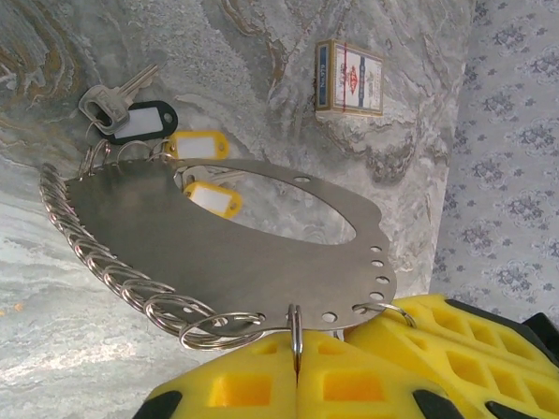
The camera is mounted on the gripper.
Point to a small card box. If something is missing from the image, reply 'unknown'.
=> [348, 79]
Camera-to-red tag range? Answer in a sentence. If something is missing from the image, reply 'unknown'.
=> unknown
